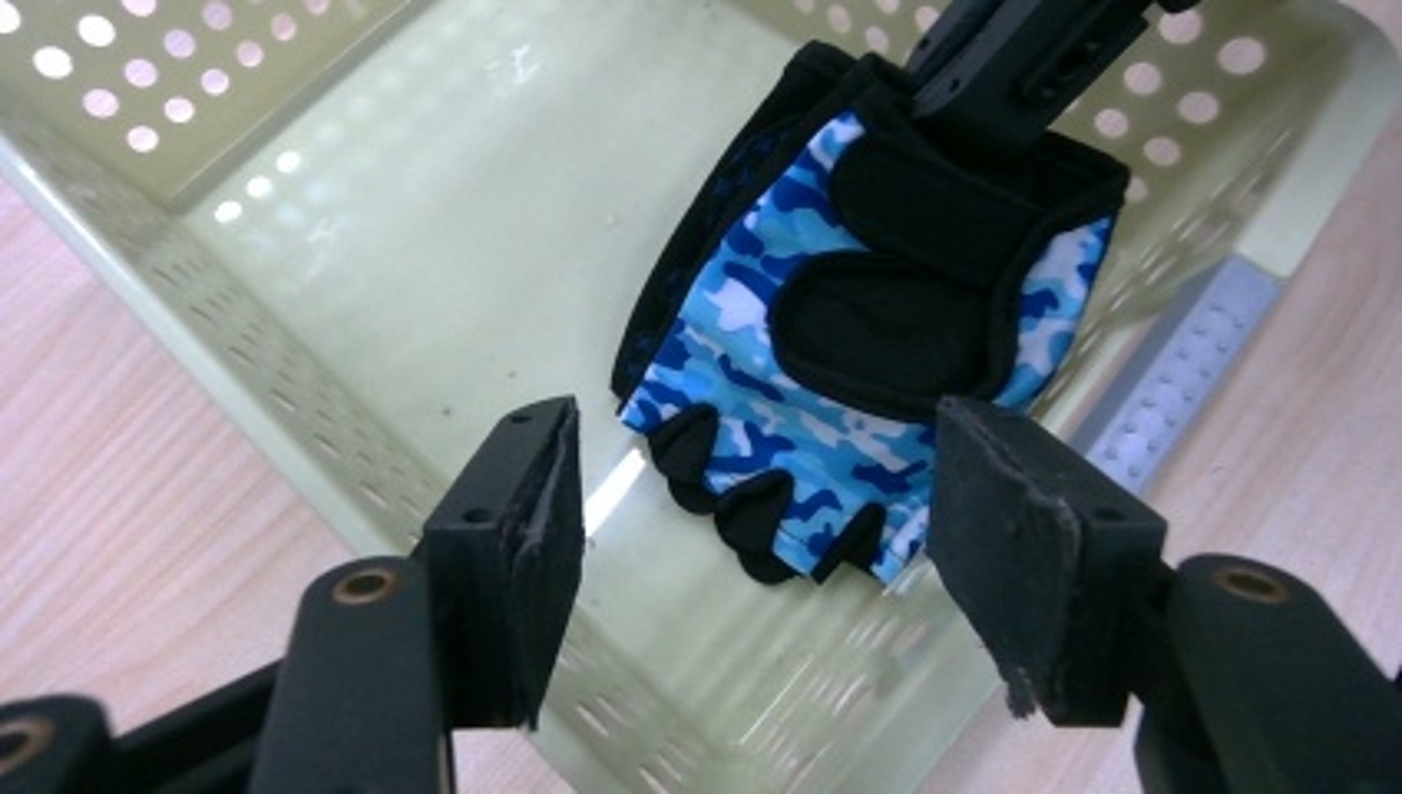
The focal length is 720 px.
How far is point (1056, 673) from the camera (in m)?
0.07
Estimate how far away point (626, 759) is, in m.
0.12
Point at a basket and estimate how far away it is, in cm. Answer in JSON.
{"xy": [368, 186], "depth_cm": 24.6}
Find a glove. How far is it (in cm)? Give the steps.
Pixel: (874, 276)
Opposite edges: (720, 531), (953, 162)
Size in the image = sqrt((953 - 720)^2 + (531 - 162)^2) = 436 px
Actual size ≈ 10.3 cm
Distance = focal length * actual size / size in the image = 720 * 10.3 / 436 = 17.0 cm
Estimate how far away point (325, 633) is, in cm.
6.2
